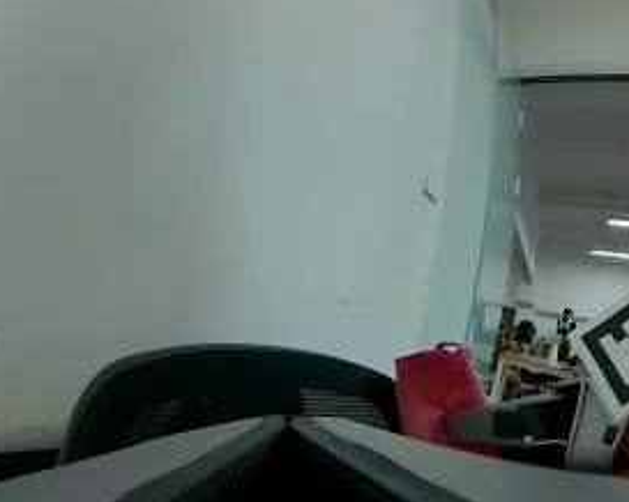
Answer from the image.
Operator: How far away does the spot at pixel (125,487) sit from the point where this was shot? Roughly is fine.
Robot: 6 centimetres
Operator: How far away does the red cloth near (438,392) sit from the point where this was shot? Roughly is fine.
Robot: 27 centimetres
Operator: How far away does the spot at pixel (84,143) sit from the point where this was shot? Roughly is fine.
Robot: 23 centimetres
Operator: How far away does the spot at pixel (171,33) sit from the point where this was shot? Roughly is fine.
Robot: 28 centimetres
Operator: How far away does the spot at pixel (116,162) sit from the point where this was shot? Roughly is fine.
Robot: 26 centimetres
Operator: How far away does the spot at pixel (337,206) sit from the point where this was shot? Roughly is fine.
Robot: 51 centimetres
